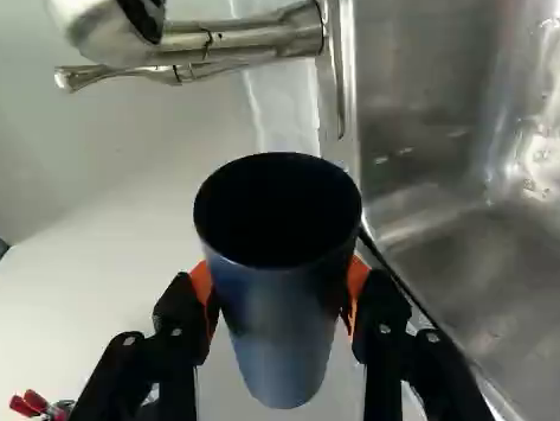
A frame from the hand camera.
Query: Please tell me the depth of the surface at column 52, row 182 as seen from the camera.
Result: Approximately 417mm.
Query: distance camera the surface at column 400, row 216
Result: Roughly 397mm from the viewpoint.
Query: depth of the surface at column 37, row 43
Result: Estimated at 332mm.
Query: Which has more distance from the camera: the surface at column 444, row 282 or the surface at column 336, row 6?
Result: Looks like the surface at column 444, row 282.
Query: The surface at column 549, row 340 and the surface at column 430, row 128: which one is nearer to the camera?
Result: The surface at column 549, row 340 is closer to the camera.
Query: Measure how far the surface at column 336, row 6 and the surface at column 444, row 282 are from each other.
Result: roughly 323mm
